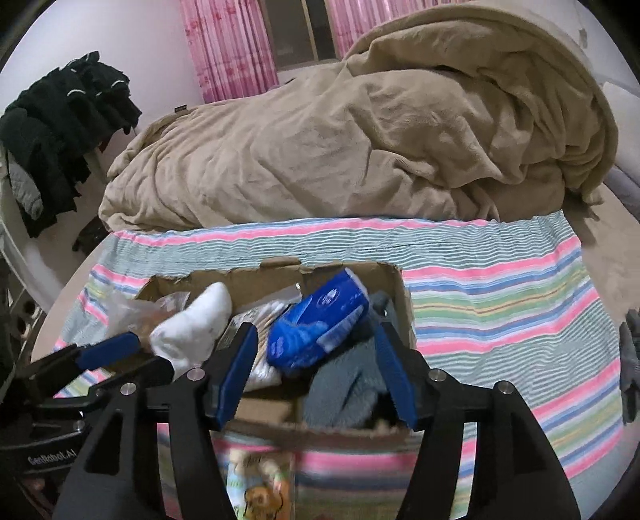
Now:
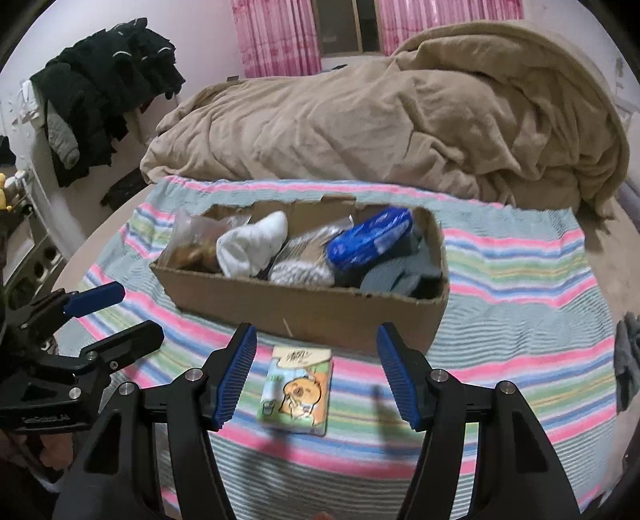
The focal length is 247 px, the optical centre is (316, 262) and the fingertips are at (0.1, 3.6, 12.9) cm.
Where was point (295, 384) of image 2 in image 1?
[255, 491]
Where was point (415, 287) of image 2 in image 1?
[370, 413]
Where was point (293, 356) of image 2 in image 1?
[249, 461]
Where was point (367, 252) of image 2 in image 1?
[311, 353]
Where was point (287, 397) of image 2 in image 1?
[249, 504]
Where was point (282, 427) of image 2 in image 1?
out of view
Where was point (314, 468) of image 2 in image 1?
out of view
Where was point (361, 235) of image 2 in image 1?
[303, 325]
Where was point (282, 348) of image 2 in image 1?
[237, 451]
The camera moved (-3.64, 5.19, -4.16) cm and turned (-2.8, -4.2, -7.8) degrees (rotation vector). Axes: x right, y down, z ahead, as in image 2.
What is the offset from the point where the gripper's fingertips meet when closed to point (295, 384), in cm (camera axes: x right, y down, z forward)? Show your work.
Same point in image 1: (255, 491)
Lens distortion: too large to triangulate
Estimated depth ~ 15.5 cm
Right of the camera ~ -1.4 cm
Down from the camera ~ 8.4 cm
Offset = (right, down, depth) - fingertips = (-1.4, 8.4, 15.5) - (0.1, 3.6, 12.9) = (-1.5, 4.8, 2.6) cm
Between the fingers? no
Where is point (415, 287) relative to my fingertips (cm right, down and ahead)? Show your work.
Same point in image 1: (370, 413)
Lens distortion: too large to triangulate
Estimated depth ~ 13.8 cm
Right of the camera ~ 5.9 cm
Down from the camera ~ 1.5 cm
Offset = (right, down, depth) - fingertips = (5.9, 1.5, 13.8) - (0.1, 3.6, 12.9) = (5.8, -2.1, 0.9) cm
Between the fingers? no
